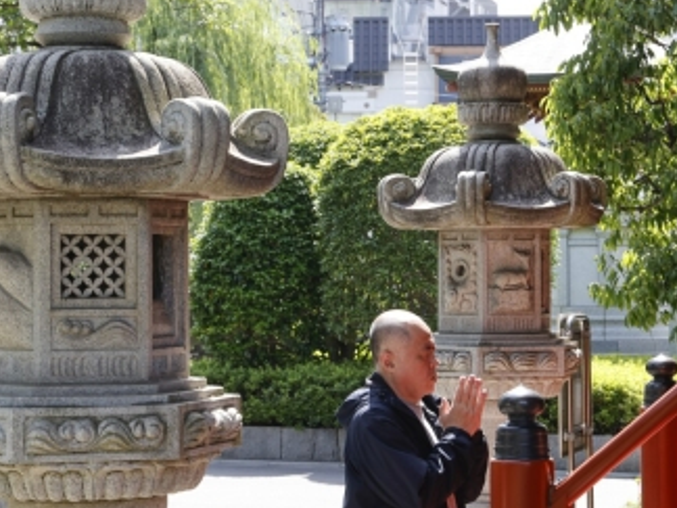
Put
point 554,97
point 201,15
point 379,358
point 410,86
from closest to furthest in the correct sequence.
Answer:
point 379,358 < point 554,97 < point 201,15 < point 410,86

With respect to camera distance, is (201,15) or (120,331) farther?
(201,15)

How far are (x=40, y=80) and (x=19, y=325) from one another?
0.84m

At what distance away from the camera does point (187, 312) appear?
6.01 m

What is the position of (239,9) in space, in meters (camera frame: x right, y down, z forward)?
(-1.73, -4.27, 28.78)

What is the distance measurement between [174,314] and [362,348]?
1688 centimetres

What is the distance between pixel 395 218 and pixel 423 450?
16.7 feet

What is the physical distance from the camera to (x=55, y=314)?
222 inches

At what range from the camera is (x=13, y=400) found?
555 centimetres

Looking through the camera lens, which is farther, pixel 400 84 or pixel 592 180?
pixel 400 84

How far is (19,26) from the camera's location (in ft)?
50.0

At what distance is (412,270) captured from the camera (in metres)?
21.8

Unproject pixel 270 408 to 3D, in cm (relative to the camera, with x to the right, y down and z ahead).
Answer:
(-87, 200, 2126)

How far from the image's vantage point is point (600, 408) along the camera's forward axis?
20.1 meters

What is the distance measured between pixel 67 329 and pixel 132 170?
601 millimetres

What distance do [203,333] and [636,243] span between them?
36.7ft

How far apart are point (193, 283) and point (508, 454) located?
18.5 m

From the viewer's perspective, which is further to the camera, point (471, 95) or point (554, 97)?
point (554, 97)

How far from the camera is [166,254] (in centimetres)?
591

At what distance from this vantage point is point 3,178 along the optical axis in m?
5.45

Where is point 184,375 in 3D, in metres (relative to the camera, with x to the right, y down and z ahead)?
(-0.55, 0.44, 5.94)

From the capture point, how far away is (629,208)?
40.3ft

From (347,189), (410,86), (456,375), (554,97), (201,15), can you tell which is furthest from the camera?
(410,86)
